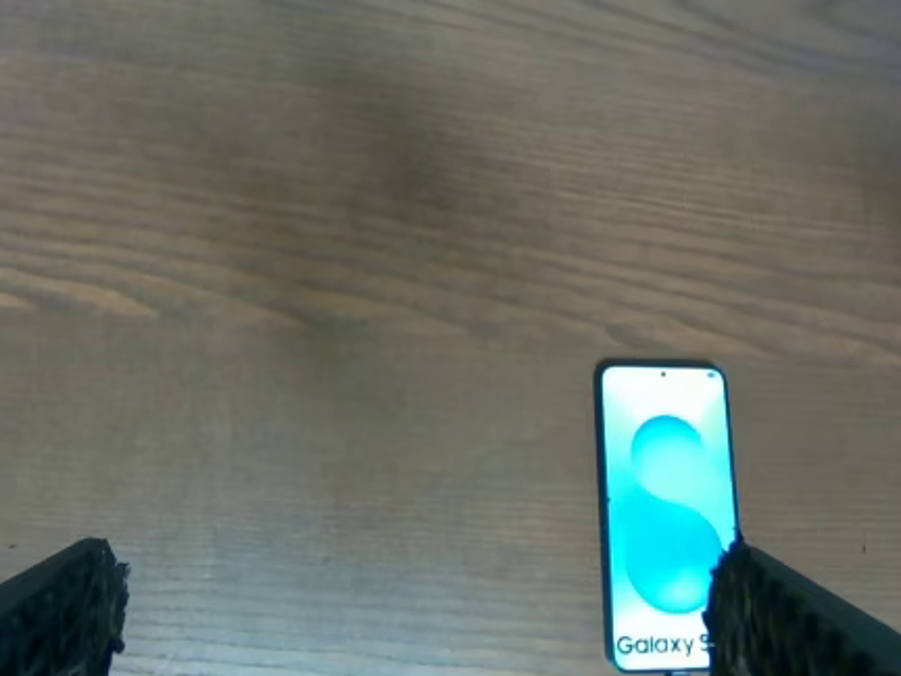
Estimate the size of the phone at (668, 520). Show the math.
Physical size ≈ 15.8 cm
Opposite edges: (661, 361), (676, 670)
Apparent size = √((676 − 661)² + (670 − 361)²) = 309 px
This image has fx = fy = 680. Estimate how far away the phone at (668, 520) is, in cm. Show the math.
Distance = focal length × physical size ÷ apparent size = 680 × 15.8 ÷ 309 = 34.8 cm
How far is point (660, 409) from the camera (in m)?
0.367
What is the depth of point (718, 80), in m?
0.430
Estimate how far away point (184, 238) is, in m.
0.352
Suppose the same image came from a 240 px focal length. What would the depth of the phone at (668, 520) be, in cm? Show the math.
Distance = focal length × physical size ÷ apparent size = 240 × 15.8 ÷ 309 = 12.3 cm
